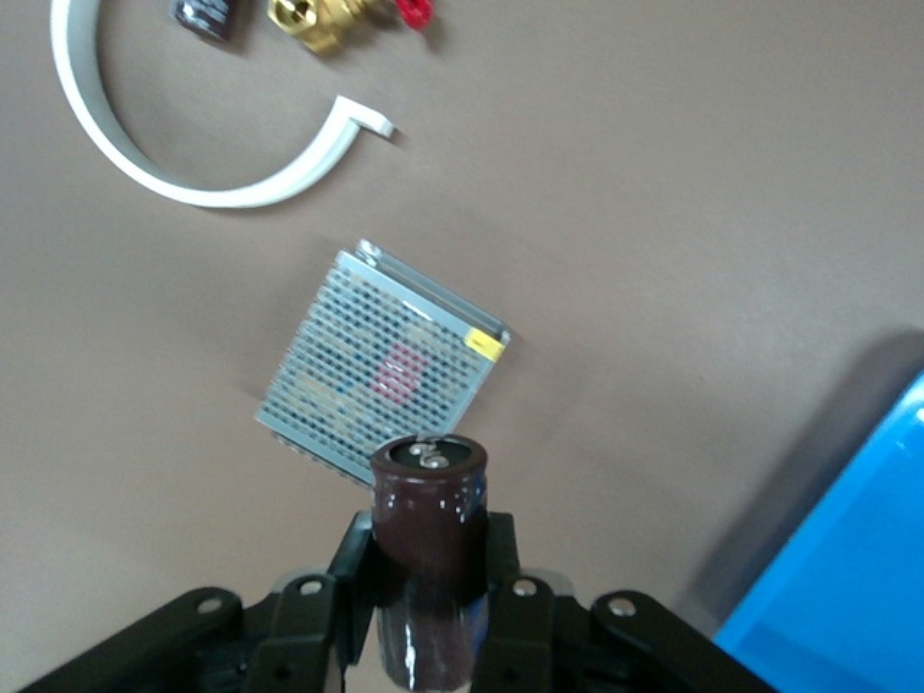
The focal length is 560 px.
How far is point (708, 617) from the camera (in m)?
0.373
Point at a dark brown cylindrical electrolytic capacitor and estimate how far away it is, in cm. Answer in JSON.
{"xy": [430, 491], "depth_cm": 13.4}
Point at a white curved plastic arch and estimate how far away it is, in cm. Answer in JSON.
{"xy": [332, 145], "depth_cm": 29.7}
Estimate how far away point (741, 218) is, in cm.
31.7
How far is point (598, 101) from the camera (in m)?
0.307
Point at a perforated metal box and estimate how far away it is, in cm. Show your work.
Location: (390, 357)
Endpoints: (325, 463), (433, 282)
Size in the image = √((433 - 325)² + (463 - 282)²) = 211 px
Actual size ≈ 12.2 cm
Depth = focal length · actual size / size in the image = 560 · 12.2 / 211 = 32.4 cm
